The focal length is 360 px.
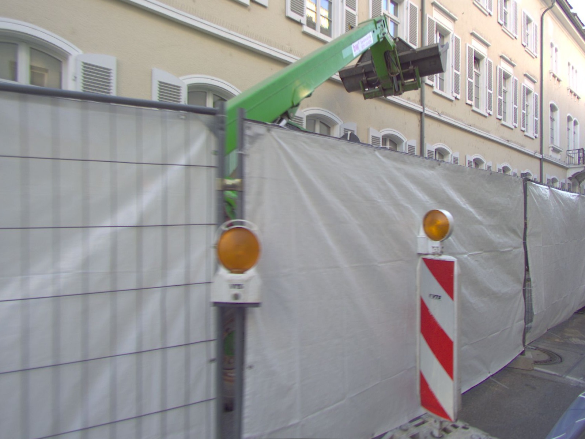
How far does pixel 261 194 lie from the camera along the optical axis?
1861 mm

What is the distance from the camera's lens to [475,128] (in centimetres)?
1358

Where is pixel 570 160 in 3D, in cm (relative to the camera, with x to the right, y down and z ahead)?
(1678, -341, 2158)

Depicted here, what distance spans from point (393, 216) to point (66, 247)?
1812 mm

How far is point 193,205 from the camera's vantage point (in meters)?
1.57

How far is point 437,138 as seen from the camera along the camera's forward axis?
39.4ft

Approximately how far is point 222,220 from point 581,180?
28822 mm

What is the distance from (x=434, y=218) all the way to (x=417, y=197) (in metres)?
0.19

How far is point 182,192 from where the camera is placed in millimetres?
1573

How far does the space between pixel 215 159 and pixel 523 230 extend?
135 inches

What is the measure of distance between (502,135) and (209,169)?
1671 cm

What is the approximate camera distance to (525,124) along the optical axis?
56.0 ft

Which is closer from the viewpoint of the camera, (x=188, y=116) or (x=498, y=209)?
(x=188, y=116)

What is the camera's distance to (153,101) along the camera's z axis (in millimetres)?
1490

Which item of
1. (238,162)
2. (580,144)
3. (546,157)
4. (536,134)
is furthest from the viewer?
(580,144)

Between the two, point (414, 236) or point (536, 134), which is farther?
point (536, 134)

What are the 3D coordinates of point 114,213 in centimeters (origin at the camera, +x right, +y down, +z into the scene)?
(-78, -2, 160)

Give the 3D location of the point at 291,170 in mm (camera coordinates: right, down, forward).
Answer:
(-5, -222, 1709)

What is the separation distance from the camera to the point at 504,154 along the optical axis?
15582mm

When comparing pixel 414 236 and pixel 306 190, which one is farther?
pixel 414 236

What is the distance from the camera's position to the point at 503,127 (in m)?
15.4

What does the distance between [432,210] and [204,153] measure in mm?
1764

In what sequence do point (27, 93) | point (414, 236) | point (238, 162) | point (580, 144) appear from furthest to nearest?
point (580, 144) > point (414, 236) > point (238, 162) > point (27, 93)
